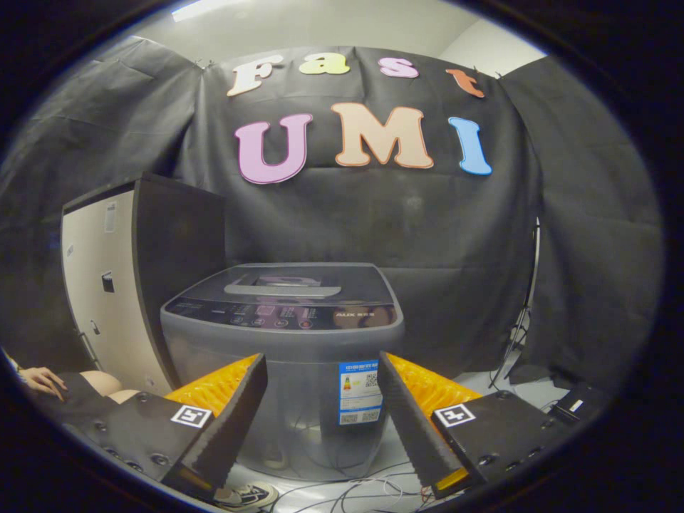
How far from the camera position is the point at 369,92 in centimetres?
71.5

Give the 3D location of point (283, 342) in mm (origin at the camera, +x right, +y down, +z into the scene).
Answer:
(-60, 101, 219)

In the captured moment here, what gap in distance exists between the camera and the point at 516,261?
83.7 cm

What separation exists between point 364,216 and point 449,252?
347 mm

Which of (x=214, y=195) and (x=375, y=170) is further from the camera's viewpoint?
(x=375, y=170)

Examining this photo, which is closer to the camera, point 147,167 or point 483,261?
point 147,167

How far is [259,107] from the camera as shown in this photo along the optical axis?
27.91 inches

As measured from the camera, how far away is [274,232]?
78.7 cm

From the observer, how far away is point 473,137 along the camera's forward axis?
0.745 metres

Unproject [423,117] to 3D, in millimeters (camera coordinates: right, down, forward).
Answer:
(333, -639, 732)

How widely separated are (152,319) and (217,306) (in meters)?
0.114

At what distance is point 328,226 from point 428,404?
74.0 centimetres

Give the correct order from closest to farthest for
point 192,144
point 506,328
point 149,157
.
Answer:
point 149,157
point 192,144
point 506,328

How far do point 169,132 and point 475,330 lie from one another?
5.162 ft

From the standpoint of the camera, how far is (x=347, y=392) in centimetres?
22.7

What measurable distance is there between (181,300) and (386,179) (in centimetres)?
72.8

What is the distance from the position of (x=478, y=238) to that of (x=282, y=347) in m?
0.850

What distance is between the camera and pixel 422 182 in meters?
0.767

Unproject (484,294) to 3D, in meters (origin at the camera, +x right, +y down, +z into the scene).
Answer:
(0.604, 0.175, 0.840)

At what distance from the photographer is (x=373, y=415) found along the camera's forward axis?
239 mm

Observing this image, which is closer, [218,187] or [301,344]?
[301,344]

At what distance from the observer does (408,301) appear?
32.22 inches

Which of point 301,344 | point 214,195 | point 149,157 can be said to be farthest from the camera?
point 149,157
